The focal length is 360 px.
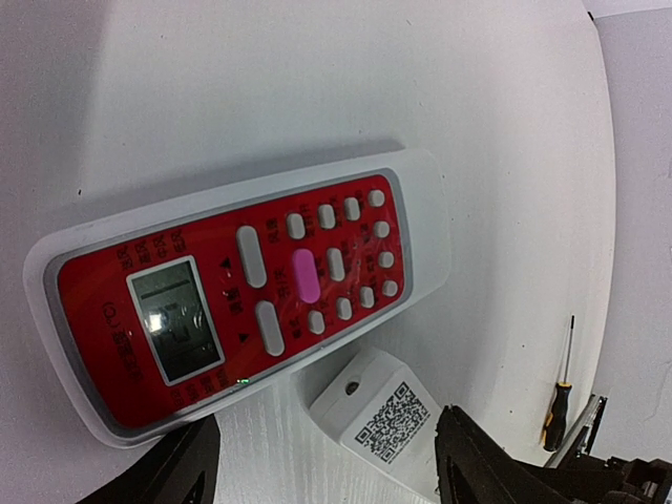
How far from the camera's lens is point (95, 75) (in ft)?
0.23

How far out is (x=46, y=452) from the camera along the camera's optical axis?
66 mm

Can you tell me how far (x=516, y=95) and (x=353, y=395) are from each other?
21.0 cm

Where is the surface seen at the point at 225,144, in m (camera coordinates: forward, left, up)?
(0.094, 0.028, 0.028)

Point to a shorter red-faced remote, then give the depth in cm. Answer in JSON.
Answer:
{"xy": [231, 295], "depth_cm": 8.1}

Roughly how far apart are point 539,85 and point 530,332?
0.19 m

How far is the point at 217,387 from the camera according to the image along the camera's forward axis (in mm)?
80

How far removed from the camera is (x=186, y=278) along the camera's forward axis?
75 millimetres

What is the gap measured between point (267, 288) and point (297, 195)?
2.4cm

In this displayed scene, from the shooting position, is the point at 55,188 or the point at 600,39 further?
the point at 600,39

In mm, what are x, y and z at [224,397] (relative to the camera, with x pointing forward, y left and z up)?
(81, 25, -38)

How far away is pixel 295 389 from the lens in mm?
114

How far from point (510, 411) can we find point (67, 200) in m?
0.30

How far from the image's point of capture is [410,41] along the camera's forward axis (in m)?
0.14

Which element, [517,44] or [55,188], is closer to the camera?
[55,188]

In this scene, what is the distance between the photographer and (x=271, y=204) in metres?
0.09

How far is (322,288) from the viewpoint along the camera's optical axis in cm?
9.6

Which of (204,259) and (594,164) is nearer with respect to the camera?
(204,259)
